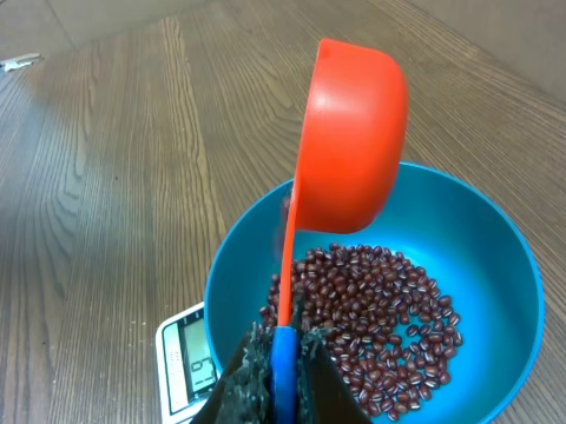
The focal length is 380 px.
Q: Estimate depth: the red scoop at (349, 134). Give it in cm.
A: 11.2cm
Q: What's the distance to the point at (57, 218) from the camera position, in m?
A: 0.448m
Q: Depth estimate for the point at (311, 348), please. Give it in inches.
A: 3.1in
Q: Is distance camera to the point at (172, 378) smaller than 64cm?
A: Yes
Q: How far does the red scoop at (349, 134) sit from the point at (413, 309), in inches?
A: 6.3in
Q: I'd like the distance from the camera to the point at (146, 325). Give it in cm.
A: 32.6cm
